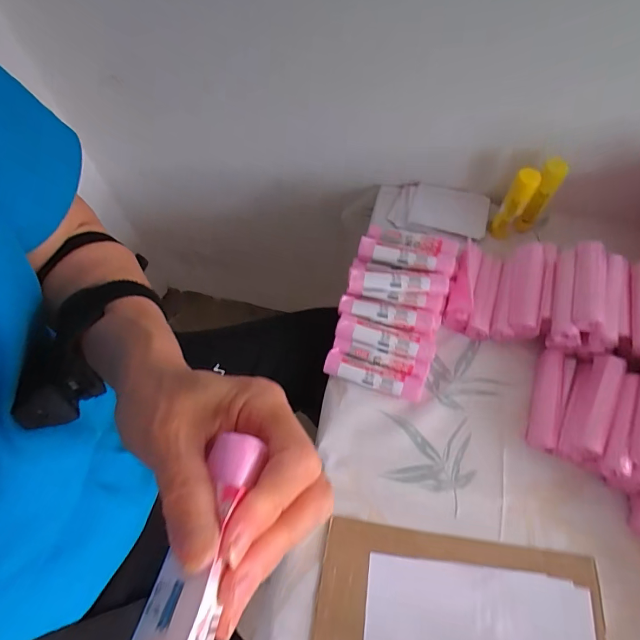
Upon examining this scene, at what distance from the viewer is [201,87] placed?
62.7 centimetres

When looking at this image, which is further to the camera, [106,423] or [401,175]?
[401,175]

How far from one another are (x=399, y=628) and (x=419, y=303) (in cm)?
34.0

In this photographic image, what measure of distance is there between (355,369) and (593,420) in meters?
0.256

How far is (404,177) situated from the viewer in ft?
2.096

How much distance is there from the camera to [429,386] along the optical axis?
1.676 ft

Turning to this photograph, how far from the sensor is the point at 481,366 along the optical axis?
20.62 inches

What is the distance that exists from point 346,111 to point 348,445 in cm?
38.7

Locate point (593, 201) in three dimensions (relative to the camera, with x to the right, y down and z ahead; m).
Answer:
(0.394, -0.171, 0.608)

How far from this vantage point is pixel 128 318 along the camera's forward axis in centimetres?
25.9

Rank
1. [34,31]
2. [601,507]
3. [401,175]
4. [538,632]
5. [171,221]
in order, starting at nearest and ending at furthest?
[538,632] < [601,507] < [401,175] < [34,31] < [171,221]

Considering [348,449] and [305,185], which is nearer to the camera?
[348,449]

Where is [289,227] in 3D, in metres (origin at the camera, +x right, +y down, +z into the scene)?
(-0.060, -0.183, 0.831)

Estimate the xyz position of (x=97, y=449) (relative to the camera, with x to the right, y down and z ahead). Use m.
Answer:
(-0.183, 0.107, 0.348)

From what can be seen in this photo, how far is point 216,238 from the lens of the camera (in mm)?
925

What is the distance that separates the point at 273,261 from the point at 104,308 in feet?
2.183

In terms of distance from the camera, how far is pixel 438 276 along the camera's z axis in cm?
51.5

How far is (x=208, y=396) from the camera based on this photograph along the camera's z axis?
19.2 cm

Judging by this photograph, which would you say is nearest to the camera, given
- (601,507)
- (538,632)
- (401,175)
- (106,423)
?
(106,423)

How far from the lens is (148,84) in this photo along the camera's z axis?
2.257 ft

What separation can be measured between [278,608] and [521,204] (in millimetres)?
549

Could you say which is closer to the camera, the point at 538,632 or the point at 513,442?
the point at 538,632

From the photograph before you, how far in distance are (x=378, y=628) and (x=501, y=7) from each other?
0.512 metres
